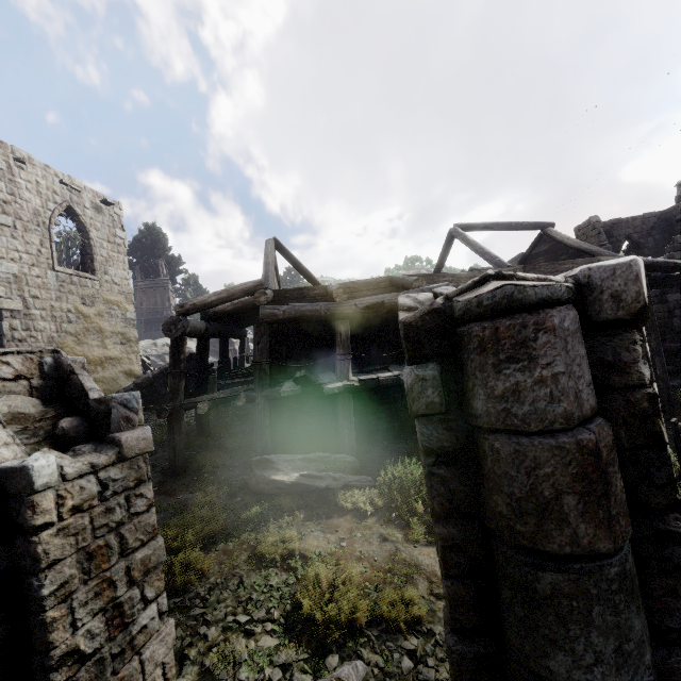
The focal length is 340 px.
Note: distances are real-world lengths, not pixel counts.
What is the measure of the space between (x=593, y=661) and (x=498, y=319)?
1654mm

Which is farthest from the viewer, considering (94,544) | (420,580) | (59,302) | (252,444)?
(59,302)

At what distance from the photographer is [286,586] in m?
5.25

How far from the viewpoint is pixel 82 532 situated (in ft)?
10.8

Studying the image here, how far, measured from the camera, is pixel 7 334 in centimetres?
1143

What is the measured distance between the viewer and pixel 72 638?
3.07 metres

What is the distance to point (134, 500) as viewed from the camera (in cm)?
389

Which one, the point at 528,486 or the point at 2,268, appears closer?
the point at 528,486

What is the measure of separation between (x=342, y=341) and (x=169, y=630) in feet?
22.2

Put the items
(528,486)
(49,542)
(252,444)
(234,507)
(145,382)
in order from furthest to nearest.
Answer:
(145,382), (252,444), (234,507), (49,542), (528,486)

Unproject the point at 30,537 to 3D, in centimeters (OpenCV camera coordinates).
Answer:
(-267, 170, 293)

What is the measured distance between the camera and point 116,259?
16719 millimetres

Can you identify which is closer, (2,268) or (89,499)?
(89,499)

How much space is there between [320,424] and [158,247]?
41.0 metres

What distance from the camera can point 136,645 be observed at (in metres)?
3.63

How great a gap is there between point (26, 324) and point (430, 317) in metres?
15.4

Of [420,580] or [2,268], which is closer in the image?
[420,580]

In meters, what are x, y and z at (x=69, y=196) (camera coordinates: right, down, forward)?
(-11.71, -6.24, 14.73)

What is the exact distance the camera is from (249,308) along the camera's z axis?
11.9 metres

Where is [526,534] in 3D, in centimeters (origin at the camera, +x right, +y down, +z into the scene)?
(94, 98, 172)

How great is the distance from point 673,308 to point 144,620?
78.4 ft

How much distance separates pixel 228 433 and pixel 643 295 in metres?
12.4

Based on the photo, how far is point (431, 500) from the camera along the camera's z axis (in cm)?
212
